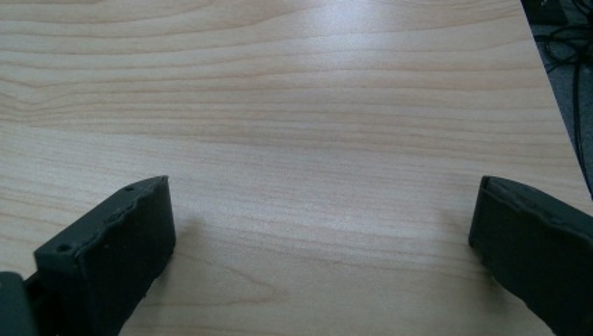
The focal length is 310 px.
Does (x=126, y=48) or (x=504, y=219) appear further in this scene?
(x=126, y=48)

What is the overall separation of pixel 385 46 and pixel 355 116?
0.136 ft

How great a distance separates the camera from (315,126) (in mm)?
117

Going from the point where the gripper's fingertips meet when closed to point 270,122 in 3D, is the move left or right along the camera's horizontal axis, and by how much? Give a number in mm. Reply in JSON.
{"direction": "left", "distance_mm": 19}

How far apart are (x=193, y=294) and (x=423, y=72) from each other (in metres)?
0.122

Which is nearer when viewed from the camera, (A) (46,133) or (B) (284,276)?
(B) (284,276)

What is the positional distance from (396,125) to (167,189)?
8.4cm

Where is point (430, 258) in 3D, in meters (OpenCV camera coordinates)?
(0.042, 0.028, 0.095)

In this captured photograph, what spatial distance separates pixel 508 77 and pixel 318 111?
8.3 cm

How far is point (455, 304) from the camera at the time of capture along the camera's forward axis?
0.089 meters

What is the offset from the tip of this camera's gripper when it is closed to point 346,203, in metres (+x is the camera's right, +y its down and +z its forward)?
(0.008, 0.006, -0.010)

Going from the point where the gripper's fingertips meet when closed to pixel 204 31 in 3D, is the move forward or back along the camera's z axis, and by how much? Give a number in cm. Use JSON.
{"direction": "forward", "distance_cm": 2.8}

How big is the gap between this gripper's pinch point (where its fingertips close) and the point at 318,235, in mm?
21

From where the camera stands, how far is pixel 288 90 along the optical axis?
124 millimetres

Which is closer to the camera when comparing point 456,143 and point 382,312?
point 382,312

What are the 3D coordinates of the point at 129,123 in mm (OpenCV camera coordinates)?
(-65, -17, 117)

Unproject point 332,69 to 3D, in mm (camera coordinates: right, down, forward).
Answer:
(15, -42, 130)

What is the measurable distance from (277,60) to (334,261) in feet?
0.283

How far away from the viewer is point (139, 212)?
0.225ft

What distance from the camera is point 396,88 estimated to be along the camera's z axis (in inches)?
4.92

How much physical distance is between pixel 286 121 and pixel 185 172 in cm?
4.2

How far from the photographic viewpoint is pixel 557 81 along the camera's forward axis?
105.8cm

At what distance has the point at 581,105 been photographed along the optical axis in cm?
100.6

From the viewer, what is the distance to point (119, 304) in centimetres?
6.2

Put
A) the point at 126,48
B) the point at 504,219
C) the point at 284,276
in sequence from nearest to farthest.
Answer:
the point at 504,219 → the point at 284,276 → the point at 126,48

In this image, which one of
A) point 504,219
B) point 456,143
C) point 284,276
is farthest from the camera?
point 456,143

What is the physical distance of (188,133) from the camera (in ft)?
0.378
